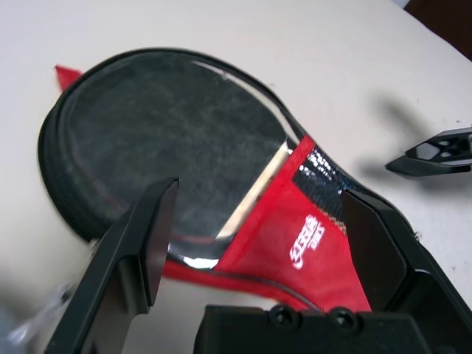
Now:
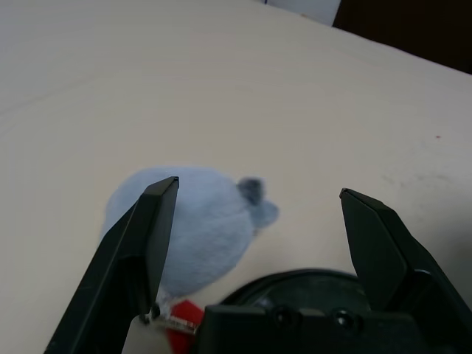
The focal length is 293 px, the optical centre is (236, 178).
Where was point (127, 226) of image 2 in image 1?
on the gripper
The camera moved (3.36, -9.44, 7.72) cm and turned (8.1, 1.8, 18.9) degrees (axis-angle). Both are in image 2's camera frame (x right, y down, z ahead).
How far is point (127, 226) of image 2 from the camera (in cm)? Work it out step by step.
Match in image 1: it moves with the camera, so can't triangulate
Estimated depth ≈ 8.8 cm
